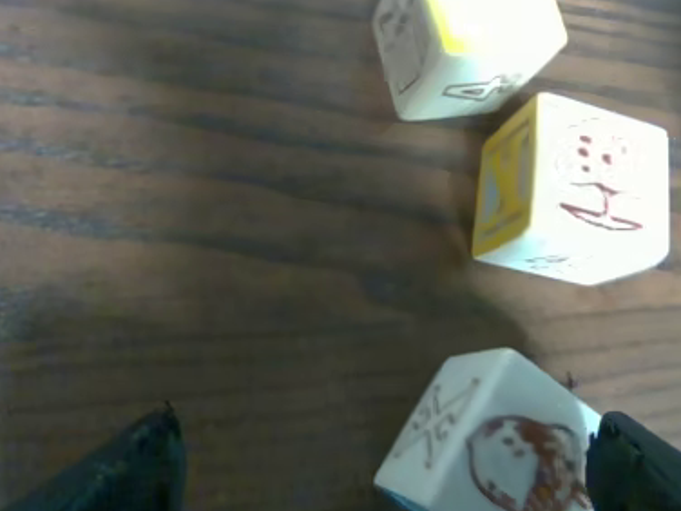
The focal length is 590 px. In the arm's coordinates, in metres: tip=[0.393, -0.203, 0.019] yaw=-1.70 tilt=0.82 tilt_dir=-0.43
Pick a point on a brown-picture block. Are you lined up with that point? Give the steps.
Brown-picture block: pixel (502, 453)
Spot straight below the gripper: (341, 439)
Error right in the image ~ 0.020 m
Error up in the image ~ -0.001 m
Image right, in the arm's axes = (cos(yaw), sin(yaw)) = (cos(-1.70), sin(-1.70)) = (-0.129, -0.992)
Image up, in the arm's axes = (-sin(yaw), cos(yaw)) = (0.992, -0.129)
Move = error right * image right + error up * image up = 0.020 * (-0.129, -0.992) + (-0.001) * (0.992, -0.129) = (-0.004, -0.020) m
Target = tip + move = (0.393, -0.203) + (-0.004, -0.020) = (0.389, -0.223) m
Distance to move = sqrt((-0.004)**2 + (-0.020)**2) = 0.02040 m
Lined up (within 0.02 m)? 0.02040 >= 0.02, so no
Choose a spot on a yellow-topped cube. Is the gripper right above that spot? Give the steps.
Yellow-topped cube: pixel (466, 17)
Spot straight below the gripper: (341, 439)
Error right in the image ~ 0.015 m
Error up in the image ~ 0.084 m
Image right, in the arm's axes = (cos(yaw), sin(yaw)) = (cos(-1.70), sin(-1.70)) = (-0.129, -0.992)
Image up, in the arm's axes = (-sin(yaw), cos(yaw)) = (0.992, -0.129)
Move = error right * image right + error up * image up = 0.015 * (-0.129, -0.992) + 0.084 * (0.992, -0.129) = (0.081, -0.026) m
Target = tip + move = (0.393, -0.203) + (0.081, -0.026) = (0.474, -0.229) m
Distance to move = sqrt(0.081**2 + (-0.026)**2) = 0.085 m
Lined up (within 0.02 m)? 0.085 >= 0.02, so no
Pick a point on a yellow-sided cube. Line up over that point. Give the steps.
Yellow-sided cube: pixel (575, 187)
Spot straight below the gripper: (341, 439)
Error right in the image ~ 0.039 m
Error up in the image ~ 0.049 m
Image right, in the arm's axes = (cos(yaw), sin(yaw)) = (cos(-1.70), sin(-1.70)) = (-0.129, -0.992)
Image up, in the arm's axes = (-sin(yaw), cos(yaw)) = (0.992, -0.129)
Move = error right * image right + error up * image up = 0.039 * (-0.129, -0.992) + 0.049 * (0.992, -0.129) = (0.044, -0.045) m
Target = tip + move = (0.393, -0.203) + (0.044, -0.045) = (0.437, -0.248) m
Distance to move = sqrt(0.044**2 + (-0.045)**2) = 0.063 m
Already lined up (within 0.02 m)? 0.063 >= 0.02, so no
